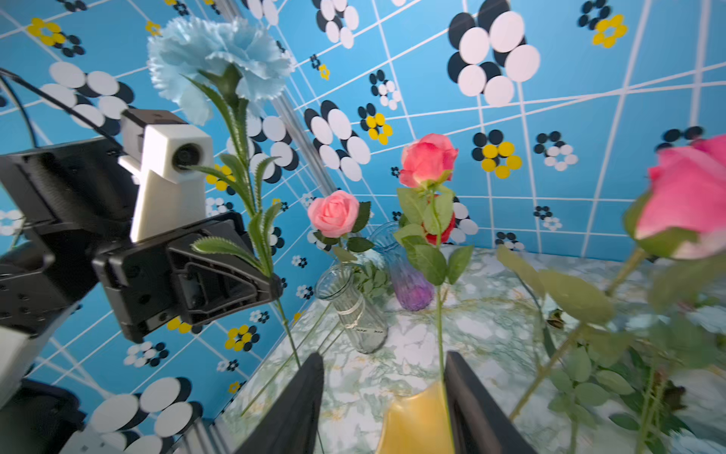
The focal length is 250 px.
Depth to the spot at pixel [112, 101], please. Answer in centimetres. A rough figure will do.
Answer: 59 centimetres.
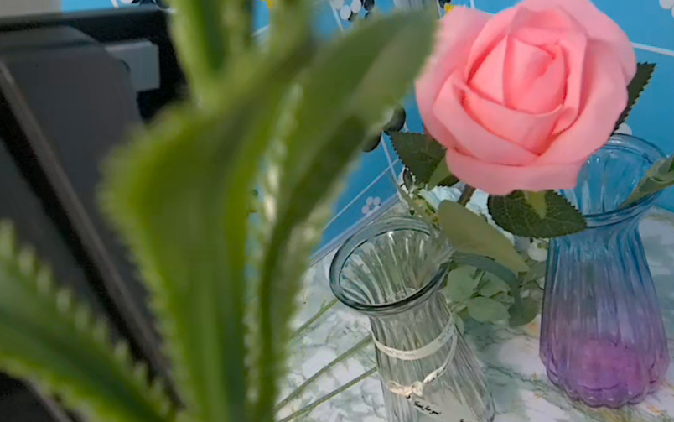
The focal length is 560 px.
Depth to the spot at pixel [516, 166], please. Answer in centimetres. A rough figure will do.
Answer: 19 centimetres.
